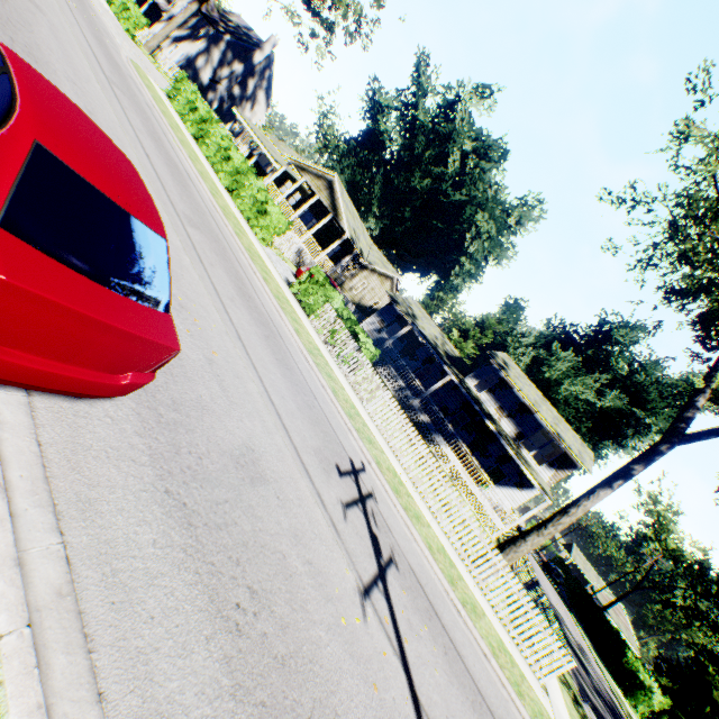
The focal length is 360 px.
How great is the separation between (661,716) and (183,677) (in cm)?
4823

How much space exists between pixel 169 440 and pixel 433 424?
25.6m

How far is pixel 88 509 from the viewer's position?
2.94 metres

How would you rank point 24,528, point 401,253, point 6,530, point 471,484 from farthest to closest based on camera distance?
point 401,253, point 471,484, point 24,528, point 6,530

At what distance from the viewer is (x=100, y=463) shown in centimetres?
329

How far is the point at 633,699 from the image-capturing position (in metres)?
30.0

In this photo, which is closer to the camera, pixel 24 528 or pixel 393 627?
pixel 24 528

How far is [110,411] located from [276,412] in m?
3.63

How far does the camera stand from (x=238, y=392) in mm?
6383

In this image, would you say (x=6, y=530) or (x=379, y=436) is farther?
(x=379, y=436)

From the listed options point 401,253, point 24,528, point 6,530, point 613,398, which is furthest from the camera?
point 401,253

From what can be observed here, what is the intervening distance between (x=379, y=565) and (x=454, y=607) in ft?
12.2

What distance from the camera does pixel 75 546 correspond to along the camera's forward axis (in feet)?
8.84

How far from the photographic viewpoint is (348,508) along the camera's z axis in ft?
23.8

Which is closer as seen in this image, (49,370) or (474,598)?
(49,370)

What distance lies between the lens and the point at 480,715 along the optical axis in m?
6.46

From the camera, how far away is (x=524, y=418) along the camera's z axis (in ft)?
93.8

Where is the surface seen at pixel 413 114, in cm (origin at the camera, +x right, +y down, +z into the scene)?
(873, -3935, 5762)

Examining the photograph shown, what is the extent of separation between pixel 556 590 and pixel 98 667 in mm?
55873

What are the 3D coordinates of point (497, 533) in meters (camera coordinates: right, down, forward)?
(8.82, 11.12, 23.03)

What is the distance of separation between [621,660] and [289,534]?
47.4m

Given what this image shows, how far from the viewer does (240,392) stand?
645 cm

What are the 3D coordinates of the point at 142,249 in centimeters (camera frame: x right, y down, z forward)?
(-200, -101, 330)
